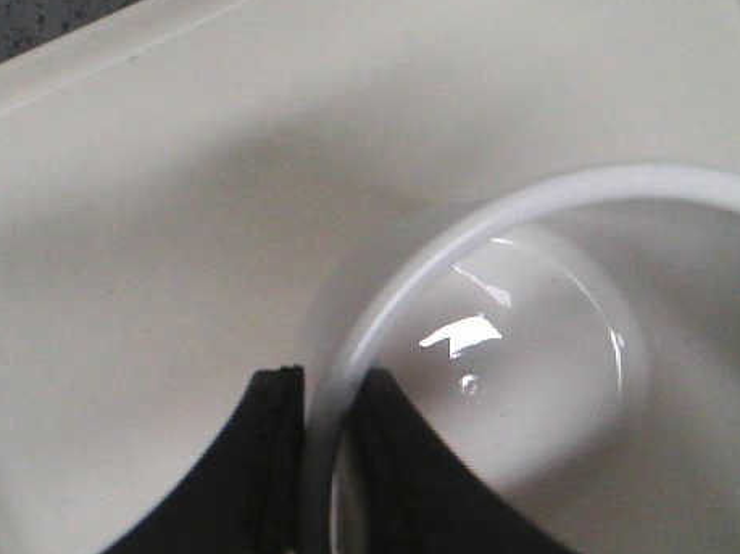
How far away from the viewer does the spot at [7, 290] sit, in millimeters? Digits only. 222
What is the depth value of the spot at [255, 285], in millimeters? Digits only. 238
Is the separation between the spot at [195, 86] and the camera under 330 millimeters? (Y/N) Y
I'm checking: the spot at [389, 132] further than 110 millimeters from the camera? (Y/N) Y
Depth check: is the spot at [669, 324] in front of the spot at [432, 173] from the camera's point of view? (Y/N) Y
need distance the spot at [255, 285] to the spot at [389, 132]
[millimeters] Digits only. 64
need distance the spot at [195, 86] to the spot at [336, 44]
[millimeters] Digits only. 46
